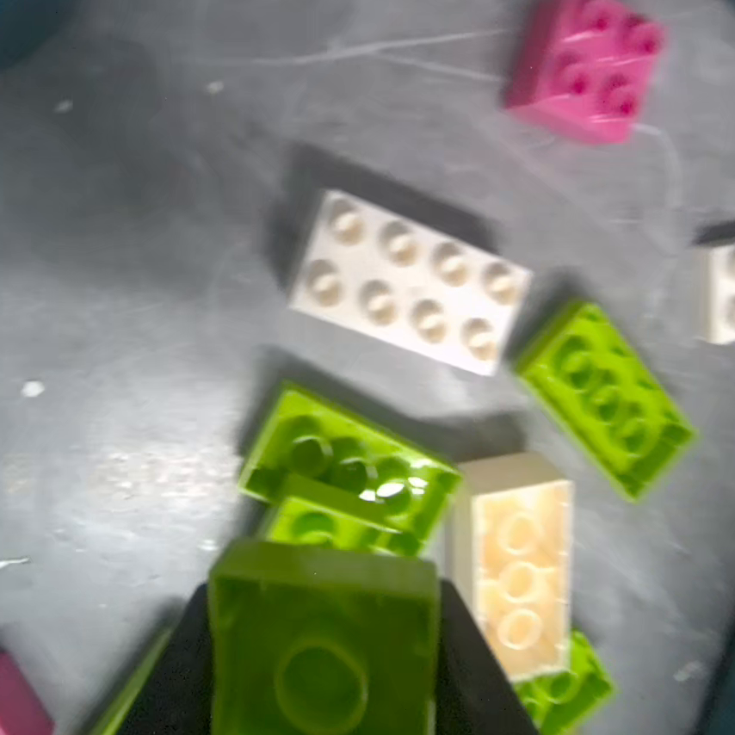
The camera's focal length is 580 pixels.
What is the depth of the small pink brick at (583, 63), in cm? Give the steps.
Real size: about 3.6 cm
Edges: (525, 42), (647, 86)
Size in the image = sqrt((647 - 525)^2 + (86 - 42)^2) = 130 px
Depth = focal length * real size / size in the image = 580 * 3.6 / 130 = 16.1 cm
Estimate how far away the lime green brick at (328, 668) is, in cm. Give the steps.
Real size: about 2.7 cm
Edges: (214, 668), (435, 668)
Size in the image = 435 - 214 = 221 px
Depth = focal length * real size / size in the image = 580 * 2.7 / 221 = 7.1 cm
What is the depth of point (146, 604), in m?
0.18
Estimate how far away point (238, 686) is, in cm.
7.0
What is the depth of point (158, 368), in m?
0.17
